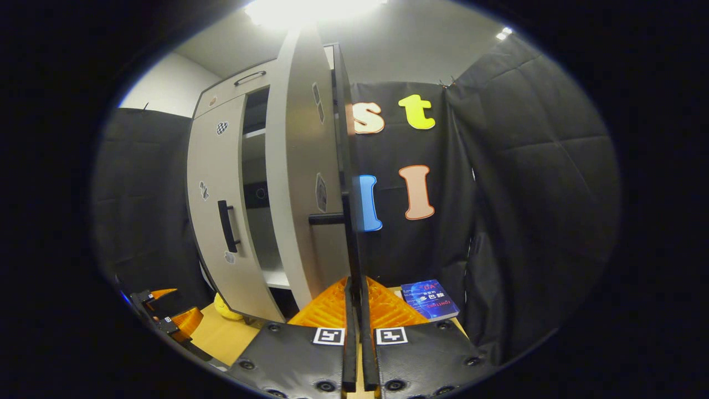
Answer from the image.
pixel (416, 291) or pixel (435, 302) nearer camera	pixel (435, 302)
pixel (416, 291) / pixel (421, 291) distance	6 millimetres
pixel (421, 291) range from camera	171 millimetres
